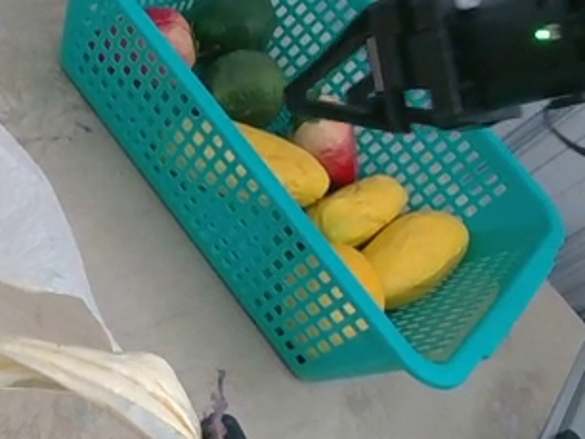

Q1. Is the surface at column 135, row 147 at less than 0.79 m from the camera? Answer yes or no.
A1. Yes.

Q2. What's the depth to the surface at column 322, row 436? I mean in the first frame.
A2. 0.467 m.

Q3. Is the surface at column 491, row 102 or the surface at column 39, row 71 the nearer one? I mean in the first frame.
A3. The surface at column 491, row 102.

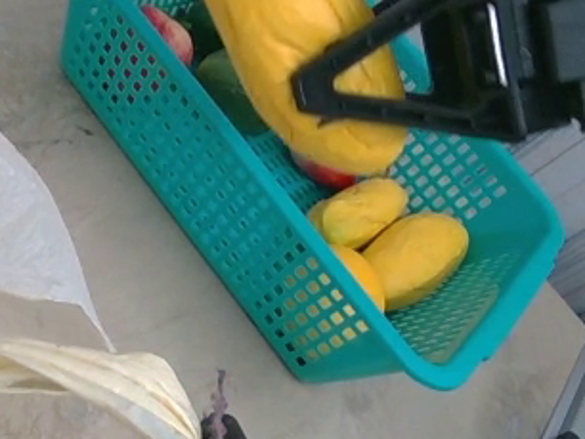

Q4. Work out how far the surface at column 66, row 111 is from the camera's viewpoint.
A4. 0.478 m.

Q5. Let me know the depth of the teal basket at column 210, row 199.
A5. 0.438 m.

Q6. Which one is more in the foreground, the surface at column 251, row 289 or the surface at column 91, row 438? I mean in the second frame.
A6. The surface at column 91, row 438.

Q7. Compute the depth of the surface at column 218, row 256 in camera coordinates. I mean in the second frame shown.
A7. 0.461 m.

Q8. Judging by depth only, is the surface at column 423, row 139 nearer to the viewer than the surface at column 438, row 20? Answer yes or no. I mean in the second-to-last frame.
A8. No.

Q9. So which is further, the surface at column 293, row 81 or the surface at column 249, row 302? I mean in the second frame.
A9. The surface at column 249, row 302.

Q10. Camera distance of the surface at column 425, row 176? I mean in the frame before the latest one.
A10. 0.611 m.

